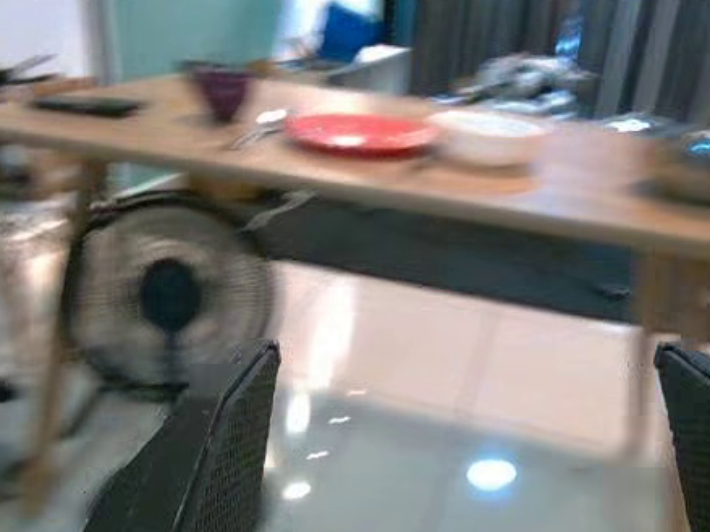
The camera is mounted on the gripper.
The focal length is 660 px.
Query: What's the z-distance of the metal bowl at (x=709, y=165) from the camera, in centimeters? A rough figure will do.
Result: The depth is 76 centimeters.
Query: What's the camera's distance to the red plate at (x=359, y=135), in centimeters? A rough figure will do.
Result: About 91 centimeters.
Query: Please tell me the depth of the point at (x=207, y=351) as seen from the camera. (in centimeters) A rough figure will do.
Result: Maybe 100 centimeters.
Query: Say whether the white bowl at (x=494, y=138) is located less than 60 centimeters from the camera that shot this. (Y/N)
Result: N.
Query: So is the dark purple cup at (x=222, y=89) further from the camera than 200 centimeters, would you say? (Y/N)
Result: N.
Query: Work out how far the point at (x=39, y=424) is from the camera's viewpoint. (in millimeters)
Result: Its depth is about 1058 millimeters.
